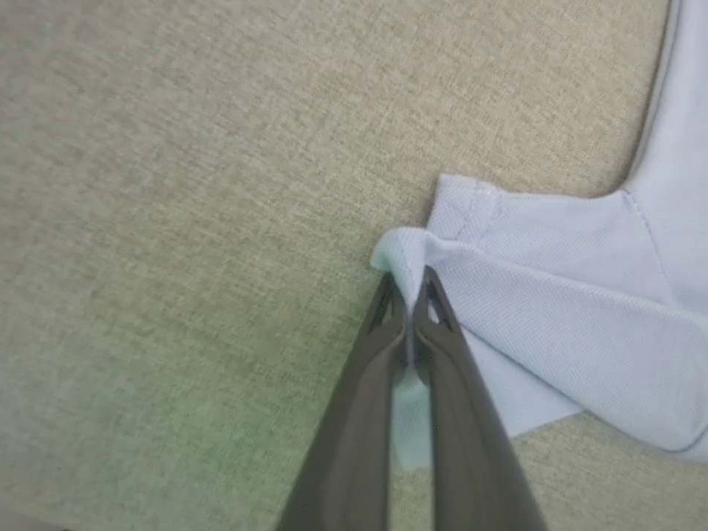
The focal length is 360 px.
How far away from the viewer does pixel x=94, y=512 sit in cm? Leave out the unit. 10.1
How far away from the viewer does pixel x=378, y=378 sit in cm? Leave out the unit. 7.2
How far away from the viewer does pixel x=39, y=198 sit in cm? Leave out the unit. 9.2
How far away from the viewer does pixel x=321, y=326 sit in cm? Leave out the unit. 10.3
